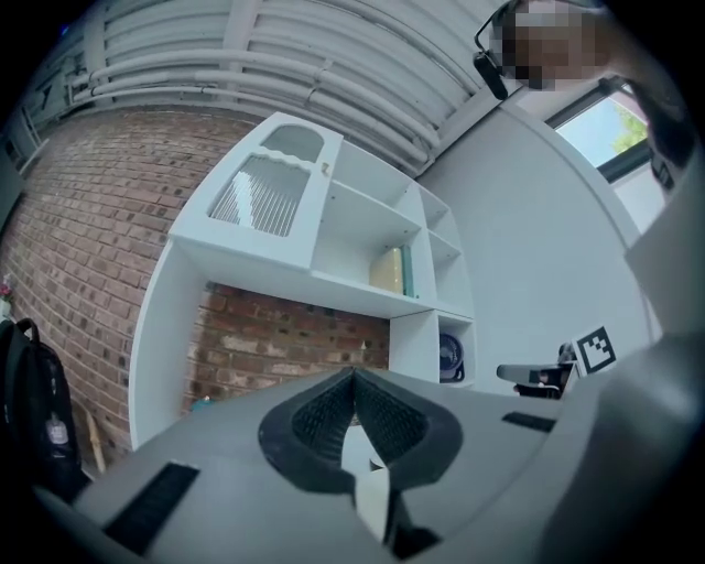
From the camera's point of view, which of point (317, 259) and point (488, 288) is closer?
point (317, 259)

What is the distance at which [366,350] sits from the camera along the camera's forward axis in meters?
0.705

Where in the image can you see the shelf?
[364, 266]

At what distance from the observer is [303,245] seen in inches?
13.72

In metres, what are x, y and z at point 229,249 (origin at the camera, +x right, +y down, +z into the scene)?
(-0.239, -0.064, 0.279)

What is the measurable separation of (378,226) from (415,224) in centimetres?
15.0

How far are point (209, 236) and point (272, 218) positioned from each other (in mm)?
138

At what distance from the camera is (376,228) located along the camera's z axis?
660mm

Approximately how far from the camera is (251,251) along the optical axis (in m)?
0.296

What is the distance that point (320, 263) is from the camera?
0.643m

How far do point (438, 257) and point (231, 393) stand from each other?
1051 mm

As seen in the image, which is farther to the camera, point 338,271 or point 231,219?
point 338,271

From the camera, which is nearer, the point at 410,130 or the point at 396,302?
the point at 396,302

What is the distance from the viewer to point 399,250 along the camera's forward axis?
0.637 m

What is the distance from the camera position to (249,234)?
30.3 centimetres

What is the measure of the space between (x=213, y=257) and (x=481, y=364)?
1045 mm

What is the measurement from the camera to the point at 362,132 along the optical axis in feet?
3.351

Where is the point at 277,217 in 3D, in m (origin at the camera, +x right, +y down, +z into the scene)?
(-0.171, -0.147, 0.346)
